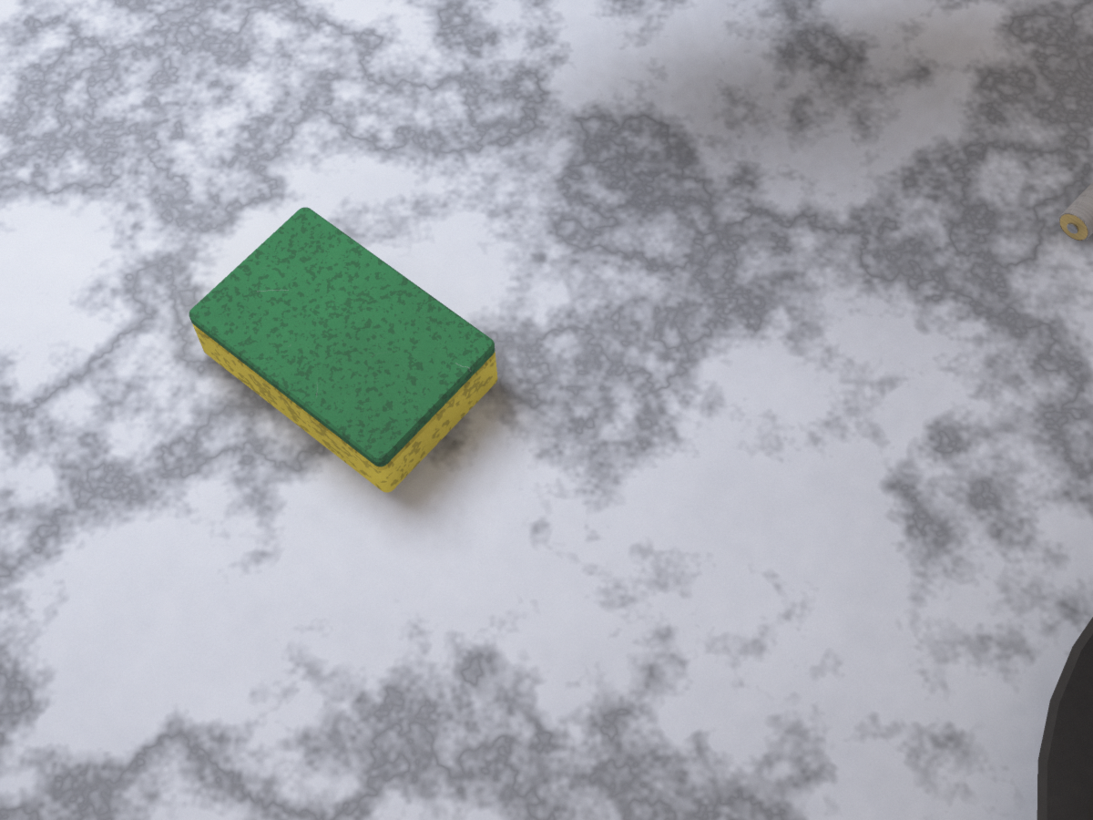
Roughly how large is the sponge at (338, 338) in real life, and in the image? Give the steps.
Real size ≈ 10.5 cm
Endpoints: (241, 262), (452, 427)
Size in the image = sqrt((452 - 241)^2 + (427 - 262)^2) = 268 px
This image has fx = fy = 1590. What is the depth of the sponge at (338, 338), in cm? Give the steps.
Distance from the camera = focal length * real size / size in the image = 1590 * 10.5 / 268 = 62.3 cm
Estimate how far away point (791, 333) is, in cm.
63.1
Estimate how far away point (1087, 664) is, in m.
0.526
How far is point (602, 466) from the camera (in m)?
0.605
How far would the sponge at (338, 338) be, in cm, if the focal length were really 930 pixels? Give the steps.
Distance from the camera = focal length * real size / size in the image = 930 * 10.5 / 268 = 36.4 cm
